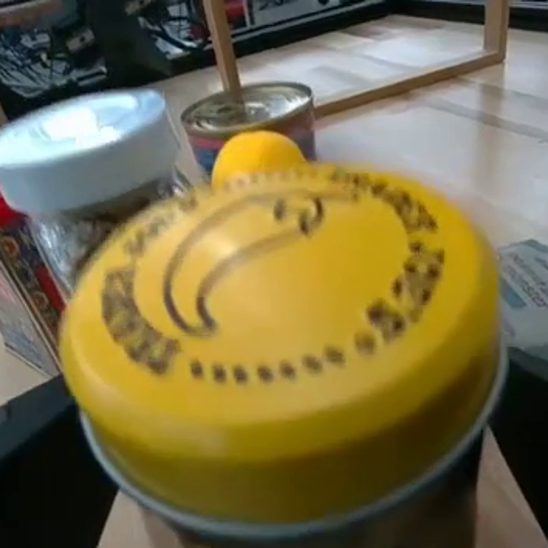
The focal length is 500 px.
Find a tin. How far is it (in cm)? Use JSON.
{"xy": [276, 109], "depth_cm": 30.2}
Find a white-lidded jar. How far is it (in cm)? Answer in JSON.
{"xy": [79, 160], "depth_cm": 10.7}
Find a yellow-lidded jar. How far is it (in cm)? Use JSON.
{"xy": [251, 304], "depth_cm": 5.4}
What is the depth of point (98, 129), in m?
0.12
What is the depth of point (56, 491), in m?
0.07
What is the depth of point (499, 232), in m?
0.23
